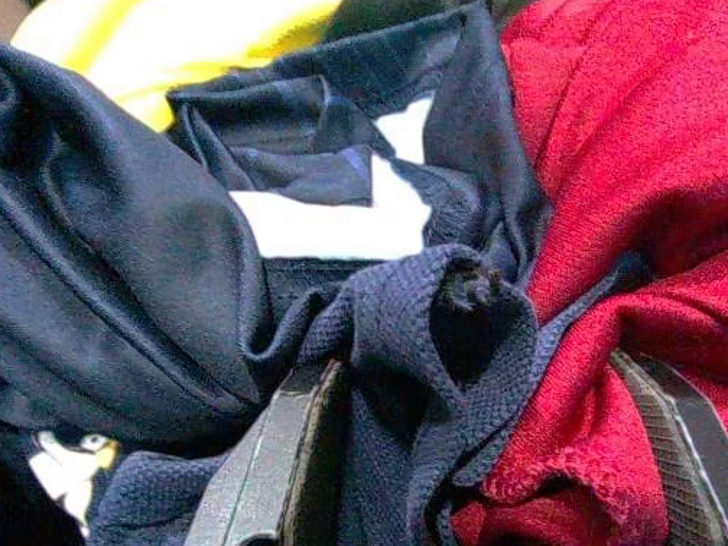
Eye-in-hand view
> I want to know how far the spot at (468, 58) is from the camera. Measure in inches.
6.0 in
> Which one is less deep in the scene, the spot at (289, 431) or the spot at (540, 29)?
the spot at (289, 431)
> i need the depth for the spot at (409, 31)
Measure in inches.
6.6 in
> Work out which of the spot at (585, 338) and the spot at (442, 156) is closer to the camera.
the spot at (585, 338)
> How far is the spot at (468, 58) located from the spot at (585, 338)? Measure in inches.
3.5 in
> How much distance separates the camera from the spot at (348, 54)? Measure in inches.
6.6 in
